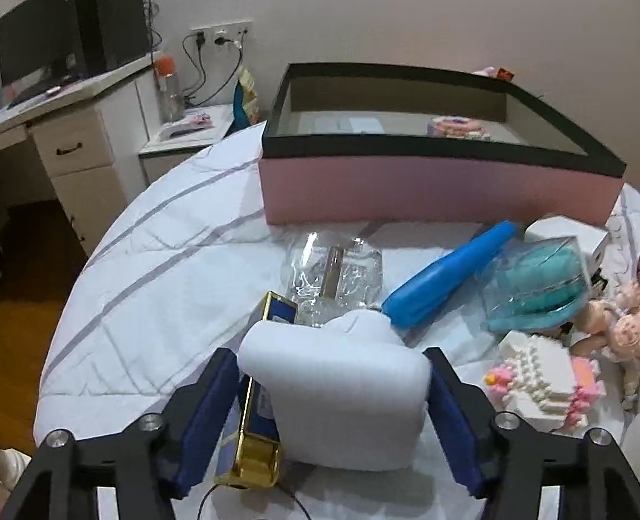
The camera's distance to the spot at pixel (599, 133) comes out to 126.6 centimetres.
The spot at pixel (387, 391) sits 8.8 centimetres from the camera.
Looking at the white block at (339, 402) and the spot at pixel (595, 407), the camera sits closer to the white block at (339, 402).
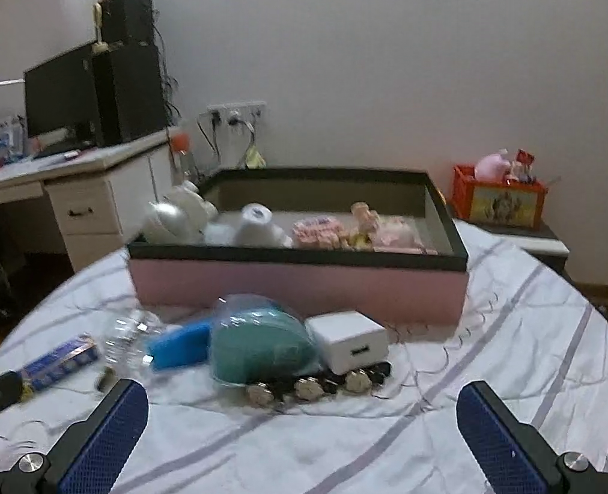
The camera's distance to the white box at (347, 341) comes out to 21.6 centimetres.
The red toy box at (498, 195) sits 114.1 centimetres from the camera.
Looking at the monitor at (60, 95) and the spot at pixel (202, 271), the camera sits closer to the spot at pixel (202, 271).
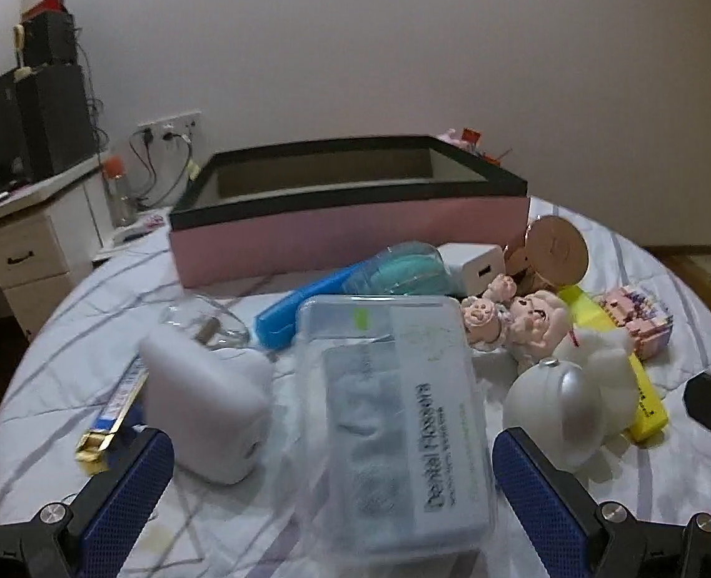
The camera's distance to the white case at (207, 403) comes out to 12.4 centimetres.
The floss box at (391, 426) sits 10.0 centimetres from the camera.
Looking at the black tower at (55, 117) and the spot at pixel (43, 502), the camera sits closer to the spot at pixel (43, 502).
